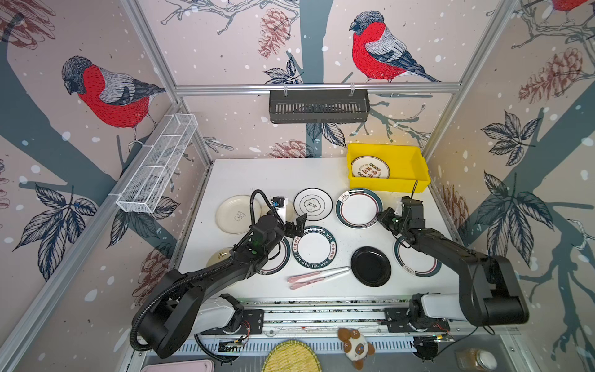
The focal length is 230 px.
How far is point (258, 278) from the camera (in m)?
0.840
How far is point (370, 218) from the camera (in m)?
0.949
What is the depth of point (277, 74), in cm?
94.6
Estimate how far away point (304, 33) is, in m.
0.846
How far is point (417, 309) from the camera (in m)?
0.663
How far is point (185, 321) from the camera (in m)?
0.420
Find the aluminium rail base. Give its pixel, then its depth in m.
(319, 322), 0.754 m
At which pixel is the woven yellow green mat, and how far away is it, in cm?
(288, 352), 68.1 cm
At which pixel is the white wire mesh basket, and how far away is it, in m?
(158, 158), 0.822 m
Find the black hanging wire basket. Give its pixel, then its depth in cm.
(286, 109), 96.7 cm
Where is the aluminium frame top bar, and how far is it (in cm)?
(267, 91), 94.4 cm
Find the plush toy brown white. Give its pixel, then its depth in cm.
(355, 347), 67.1 cm
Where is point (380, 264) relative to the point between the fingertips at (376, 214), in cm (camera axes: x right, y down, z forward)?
-0.8, 18.4, -6.9
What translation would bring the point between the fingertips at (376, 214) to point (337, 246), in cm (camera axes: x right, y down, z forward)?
-16.6, 12.7, -2.7
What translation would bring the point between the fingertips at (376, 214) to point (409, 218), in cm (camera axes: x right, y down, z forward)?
3.4, -2.0, -21.9
